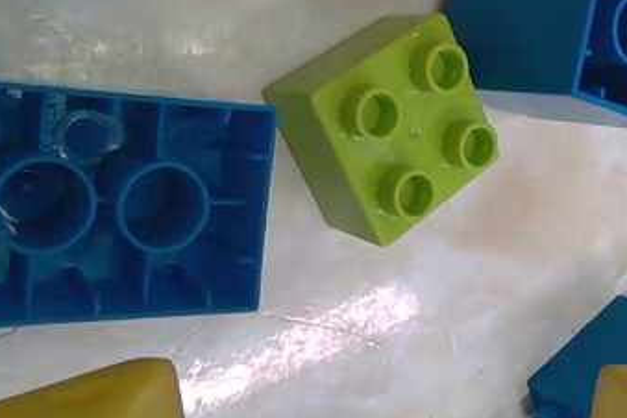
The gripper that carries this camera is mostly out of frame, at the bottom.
Side offset from my fingertips to the long blue brick located at (24, 191)? Use a full sentence.
Answer:
The side offset from the fingertips to the long blue brick located at (24, 191) works out to 4.9 cm left.
Robot, how far are your fingertips from the square lime brick located at (385, 128)? Use a full sentence.
Answer:
The gap from the gripper tips to the square lime brick located at (385, 128) is around 4.7 cm.
In the camera's picture, would you move the gripper up or down to point at the long blue brick located at (24, 191)? Use a full sentence.
Answer:
To point right at the long blue brick located at (24, 191), the image-frame shift for the gripper is up.
How far forward, along the gripper's axis, is the long blue brick located at (24, 191) from the tips of the jaws? Use a full sentence.
Answer:
The fingertips would come level with the long blue brick located at (24, 191) after a forward move of 1.5 cm.
